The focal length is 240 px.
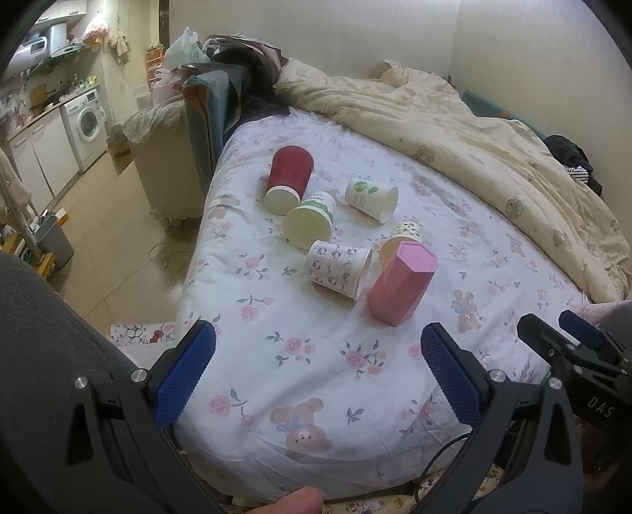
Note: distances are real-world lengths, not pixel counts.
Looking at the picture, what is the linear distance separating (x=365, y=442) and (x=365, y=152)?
2.133 ft

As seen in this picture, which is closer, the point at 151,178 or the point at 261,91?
the point at 151,178

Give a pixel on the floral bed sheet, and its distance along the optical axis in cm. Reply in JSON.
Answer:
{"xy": [308, 356], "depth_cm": 24.4}

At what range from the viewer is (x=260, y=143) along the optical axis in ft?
1.88

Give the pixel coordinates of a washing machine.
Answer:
(87,122)

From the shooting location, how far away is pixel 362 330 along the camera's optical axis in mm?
279

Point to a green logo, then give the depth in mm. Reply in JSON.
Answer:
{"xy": [360, 187], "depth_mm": 412}

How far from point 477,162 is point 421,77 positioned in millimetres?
1017

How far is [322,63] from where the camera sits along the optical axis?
4.071 ft

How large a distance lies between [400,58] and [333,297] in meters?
1.77

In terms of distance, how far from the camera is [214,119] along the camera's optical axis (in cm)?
48.9

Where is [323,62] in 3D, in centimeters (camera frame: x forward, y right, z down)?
(123.9, 3.7, -125.3)

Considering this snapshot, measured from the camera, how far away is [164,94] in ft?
2.01

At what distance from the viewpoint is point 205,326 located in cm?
9.7

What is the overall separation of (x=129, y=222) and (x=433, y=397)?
147.3 cm

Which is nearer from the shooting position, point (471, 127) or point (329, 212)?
point (329, 212)

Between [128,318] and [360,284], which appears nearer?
[360,284]

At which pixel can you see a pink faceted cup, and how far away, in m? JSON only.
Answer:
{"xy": [401, 283], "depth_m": 0.249}

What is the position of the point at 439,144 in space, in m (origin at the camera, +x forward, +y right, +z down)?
(0.566, 0.336, -0.303)

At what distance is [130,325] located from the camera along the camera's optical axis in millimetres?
511

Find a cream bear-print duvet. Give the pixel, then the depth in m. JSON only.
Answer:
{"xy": [493, 138], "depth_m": 0.712}

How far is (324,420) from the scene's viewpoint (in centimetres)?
19.2
